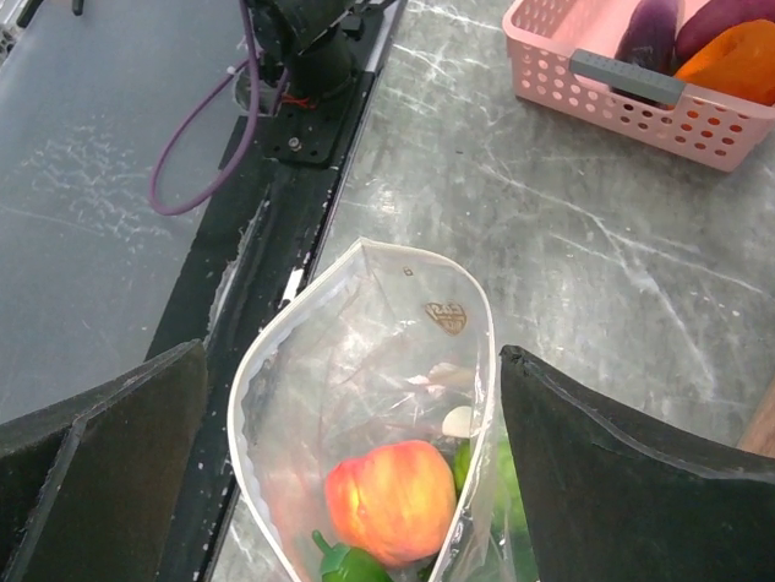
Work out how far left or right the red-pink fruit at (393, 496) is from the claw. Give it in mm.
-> 19 mm to the right
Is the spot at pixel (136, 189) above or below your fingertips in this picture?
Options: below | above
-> above
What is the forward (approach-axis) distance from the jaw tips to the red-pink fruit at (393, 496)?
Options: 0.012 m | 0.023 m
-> 0.023 m
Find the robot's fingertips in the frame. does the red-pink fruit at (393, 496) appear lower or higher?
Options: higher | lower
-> lower
